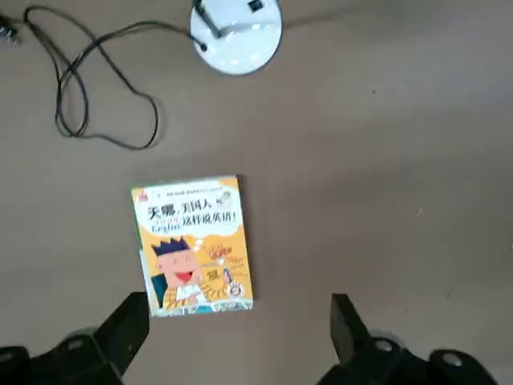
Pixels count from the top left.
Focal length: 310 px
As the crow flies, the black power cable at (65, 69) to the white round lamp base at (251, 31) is 12.1 in.
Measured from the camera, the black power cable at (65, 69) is 19.7 in away.
